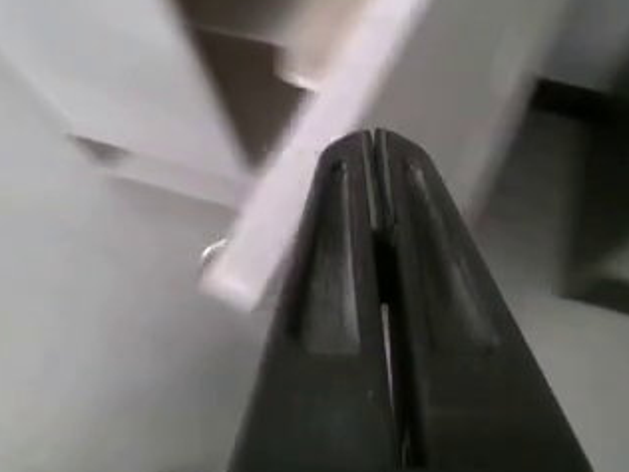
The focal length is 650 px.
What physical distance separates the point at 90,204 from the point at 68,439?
375mm

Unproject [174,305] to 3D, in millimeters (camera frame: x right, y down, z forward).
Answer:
(-222, 109, 1065)

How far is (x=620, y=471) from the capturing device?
945 millimetres

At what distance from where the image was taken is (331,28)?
0.69m

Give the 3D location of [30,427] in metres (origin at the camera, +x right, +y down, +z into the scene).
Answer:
(-0.434, 0.292, 1.042)

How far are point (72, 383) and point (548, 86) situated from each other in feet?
2.89

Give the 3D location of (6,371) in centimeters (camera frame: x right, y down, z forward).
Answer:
(-48.6, 21.2, 106.9)

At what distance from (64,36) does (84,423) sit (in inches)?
24.20

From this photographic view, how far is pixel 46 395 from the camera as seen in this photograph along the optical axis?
3.447 ft

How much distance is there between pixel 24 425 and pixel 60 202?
36.1 cm

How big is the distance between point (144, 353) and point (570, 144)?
2.493 ft

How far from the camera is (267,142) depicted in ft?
3.04

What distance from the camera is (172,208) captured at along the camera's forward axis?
1.10 m

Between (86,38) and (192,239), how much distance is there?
1.550 ft

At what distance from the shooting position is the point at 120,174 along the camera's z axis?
1.12 m

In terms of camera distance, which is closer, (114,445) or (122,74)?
(122,74)

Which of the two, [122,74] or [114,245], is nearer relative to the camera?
[122,74]

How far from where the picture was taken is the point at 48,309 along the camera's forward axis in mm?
1087

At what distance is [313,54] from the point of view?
0.68 meters

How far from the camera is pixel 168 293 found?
3.511ft

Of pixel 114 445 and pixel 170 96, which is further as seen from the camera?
pixel 114 445
